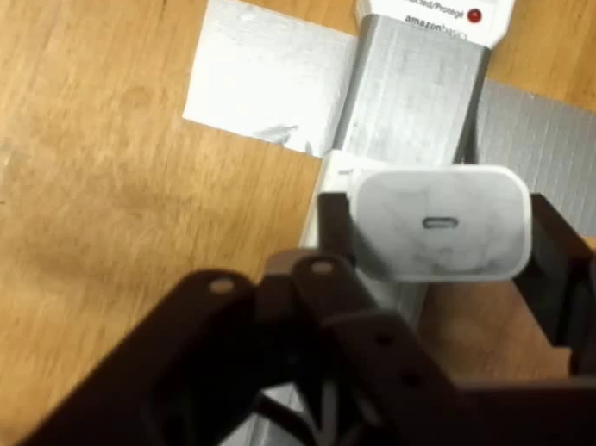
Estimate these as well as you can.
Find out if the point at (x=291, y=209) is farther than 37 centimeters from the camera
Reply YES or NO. NO
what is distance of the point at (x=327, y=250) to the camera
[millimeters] 139
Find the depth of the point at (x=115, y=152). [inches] 8.9
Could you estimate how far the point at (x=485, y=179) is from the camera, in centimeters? 14.8
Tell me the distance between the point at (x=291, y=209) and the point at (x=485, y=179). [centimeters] 9.6
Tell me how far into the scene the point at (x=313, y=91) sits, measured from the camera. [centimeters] 23.2
